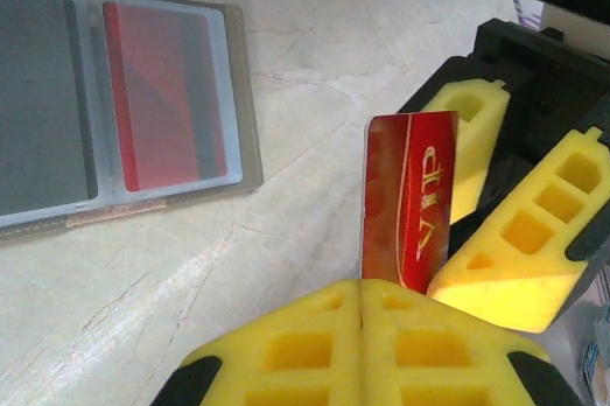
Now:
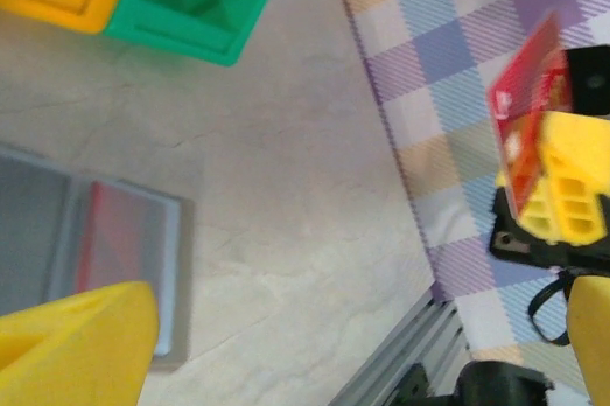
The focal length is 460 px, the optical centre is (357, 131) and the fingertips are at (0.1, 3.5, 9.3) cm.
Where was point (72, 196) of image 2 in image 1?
[83, 27]
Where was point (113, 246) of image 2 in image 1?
[151, 80]
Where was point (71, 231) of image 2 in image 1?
[95, 71]
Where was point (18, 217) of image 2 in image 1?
[22, 65]
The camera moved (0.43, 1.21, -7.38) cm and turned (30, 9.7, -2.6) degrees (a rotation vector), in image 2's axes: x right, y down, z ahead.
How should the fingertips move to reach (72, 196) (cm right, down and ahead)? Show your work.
Match in image 1: (83, 27)
Lens distortion: small
With the camera's turn undone = (83, 27) rotated by (-30, -9.7, 2.6) degrees = (-41, 260)
Disparity in x = -41 - 72 = -113 px
Pixels from centre = -41 - 357 = -398 px
Depth = (focal length × move right - pixels from centre × move ahead) / disparity = (460 × 0.43 - (-398) × (-7.38)) / (-113) = (197.8 - 2937.24) / (-113) = -2739.44 / (-113) = 24.2 cm
Right of the camera ≈ -15.2 cm
Down from the camera ≈ 3.5 cm
From the fingertips = (right, down, depth) - fingertips = (-15.2, 3.5, 24.2) - (0.1, 3.5, 9.3) = (-15.3, 0.0, 14.9) cm
Would closing now pinch that exact spot? no
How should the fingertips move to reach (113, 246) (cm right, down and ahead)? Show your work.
Match in image 1: (151, 80)
Lens distortion: small
With the camera's turn undone = (151, 80) rotated by (-30, -9.7, 2.6) degrees = (21, 327)
Disparity in x = 21 - 113 = -92 px
Pixels from centre = 21 - 357 = -336 px
Depth = (focal length × move right - pixels from centre × move ahead) / disparity = (460 × 0.43 - (-336) × (-7.38)) / (-92) = (197.8 - 2479.68) / (-92) = -2281.88 / (-92) = 24.8 cm
Right of the camera ≈ -13.3 cm
Down from the camera ≈ 6.3 cm
From the fingertips = (right, down, depth) - fingertips = (-13.3, 6.3, 24.8) - (0.1, 3.5, 9.3) = (-13.4, 2.8, 15.5) cm
Would closing now pinch that exact spot? no
